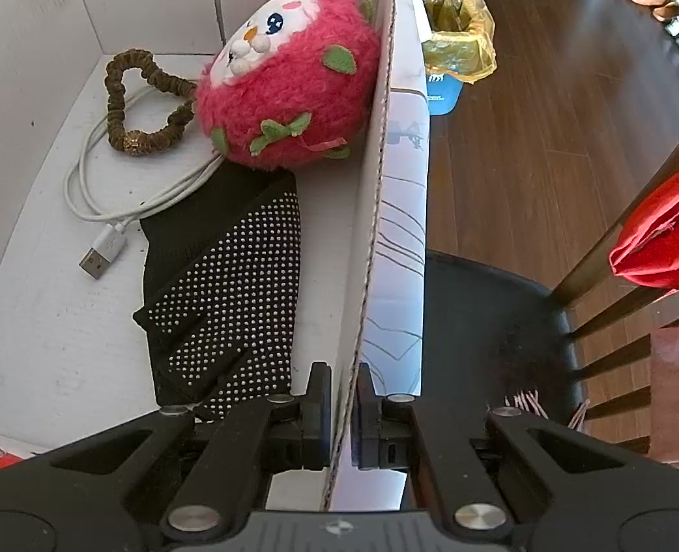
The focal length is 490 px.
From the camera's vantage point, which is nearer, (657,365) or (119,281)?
(119,281)

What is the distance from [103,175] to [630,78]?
1.76 metres

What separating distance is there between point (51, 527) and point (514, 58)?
163.2 centimetres

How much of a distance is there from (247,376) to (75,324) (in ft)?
0.32

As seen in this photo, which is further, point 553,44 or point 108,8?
point 553,44

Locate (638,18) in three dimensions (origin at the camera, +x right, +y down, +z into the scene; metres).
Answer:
(1.309, -1.108, 1.608)

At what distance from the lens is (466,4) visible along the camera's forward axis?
1.05 m

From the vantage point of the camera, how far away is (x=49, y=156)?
0.26m

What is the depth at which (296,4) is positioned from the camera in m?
0.19

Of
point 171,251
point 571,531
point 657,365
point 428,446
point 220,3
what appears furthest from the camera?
point 657,365

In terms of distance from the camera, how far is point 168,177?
25.6 centimetres

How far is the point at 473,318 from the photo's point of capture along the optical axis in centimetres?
55.1

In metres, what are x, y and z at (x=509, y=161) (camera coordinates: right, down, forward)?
(0.443, -0.296, 1.190)

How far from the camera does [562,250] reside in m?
1.08

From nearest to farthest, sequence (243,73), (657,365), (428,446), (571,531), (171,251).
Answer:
1. (571,531)
2. (428,446)
3. (243,73)
4. (171,251)
5. (657,365)

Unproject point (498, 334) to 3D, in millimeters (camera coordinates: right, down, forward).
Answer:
(186, 69, 545)

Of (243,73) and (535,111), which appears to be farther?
(535,111)

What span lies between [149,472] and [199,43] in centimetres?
29.8

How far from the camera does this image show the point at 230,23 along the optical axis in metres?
0.27

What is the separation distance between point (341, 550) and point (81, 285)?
22.4 centimetres

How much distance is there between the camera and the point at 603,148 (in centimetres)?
123.7

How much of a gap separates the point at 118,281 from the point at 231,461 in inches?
7.42

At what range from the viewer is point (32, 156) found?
0.808 feet
